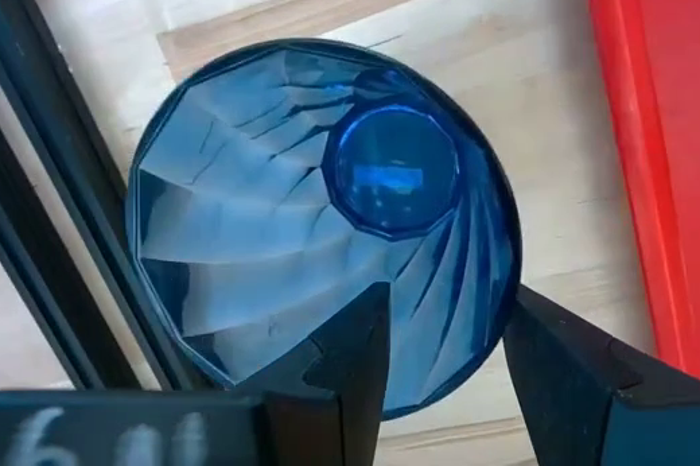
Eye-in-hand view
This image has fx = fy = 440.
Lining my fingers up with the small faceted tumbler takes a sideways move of 3.4 centimeters left.
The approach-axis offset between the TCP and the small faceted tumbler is 1.5 centimeters.
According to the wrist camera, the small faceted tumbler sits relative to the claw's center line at 2.6 centimeters up.
